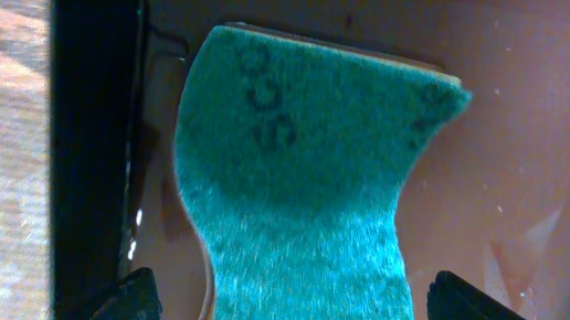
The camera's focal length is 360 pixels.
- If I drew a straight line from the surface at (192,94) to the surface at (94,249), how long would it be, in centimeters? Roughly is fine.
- 5 cm or so.
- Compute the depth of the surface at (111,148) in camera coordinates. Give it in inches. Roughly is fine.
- It's 4 in away.
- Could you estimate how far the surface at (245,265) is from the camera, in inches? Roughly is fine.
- Around 4 in.
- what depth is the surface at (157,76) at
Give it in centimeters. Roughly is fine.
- 11 cm from the camera.
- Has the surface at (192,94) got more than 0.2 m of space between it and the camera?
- No
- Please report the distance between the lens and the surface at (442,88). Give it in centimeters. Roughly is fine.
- About 9 cm from the camera.
